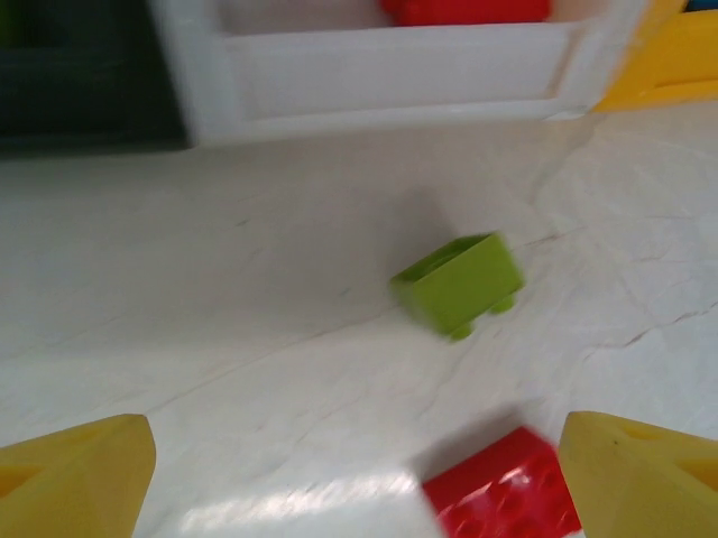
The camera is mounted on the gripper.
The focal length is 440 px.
<question>If every pixel's x were replaced by width minus x, which side would the loose red lego @ [504, 487] land on, left or right?</question>
<answer>left</answer>
<question>Which of the loose green lego @ [459, 281] or the loose red lego @ [504, 487] leaves more empty space between itself and the top of the image?</question>
<answer>the loose red lego</answer>
